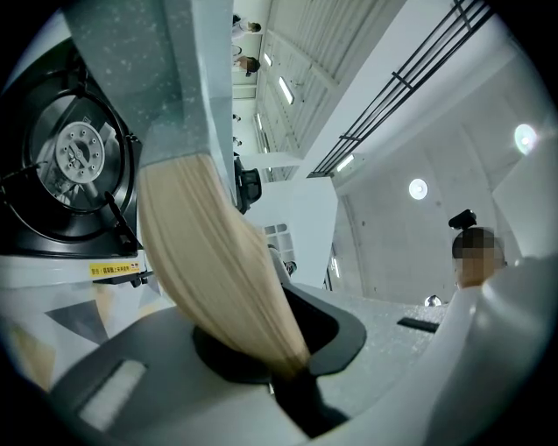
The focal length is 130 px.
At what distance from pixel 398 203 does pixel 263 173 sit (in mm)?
4717

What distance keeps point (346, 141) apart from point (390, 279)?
487.9 centimetres

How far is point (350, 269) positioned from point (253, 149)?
701.4 cm

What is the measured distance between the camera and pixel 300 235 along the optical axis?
137.62 inches

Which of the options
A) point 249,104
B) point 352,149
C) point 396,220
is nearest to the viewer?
point 352,149

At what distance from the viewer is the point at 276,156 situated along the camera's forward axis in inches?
100.48

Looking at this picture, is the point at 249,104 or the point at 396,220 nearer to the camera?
the point at 396,220

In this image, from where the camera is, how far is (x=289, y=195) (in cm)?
347.4

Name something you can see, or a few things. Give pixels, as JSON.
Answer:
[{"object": "burner", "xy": [74, 152]}, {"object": "handle", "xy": [210, 253]}]

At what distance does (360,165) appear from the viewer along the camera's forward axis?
12.512 feet

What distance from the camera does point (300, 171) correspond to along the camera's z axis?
3.136 m

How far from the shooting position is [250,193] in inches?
41.03

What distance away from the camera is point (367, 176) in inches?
159.30

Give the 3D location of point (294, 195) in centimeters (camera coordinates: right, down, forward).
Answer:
(42.7, -73.8, 351.9)

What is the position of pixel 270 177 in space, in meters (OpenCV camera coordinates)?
(-0.328, -1.711, 4.788)

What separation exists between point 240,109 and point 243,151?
242.3 centimetres

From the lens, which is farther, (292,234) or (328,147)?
(292,234)

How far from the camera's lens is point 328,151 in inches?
95.35
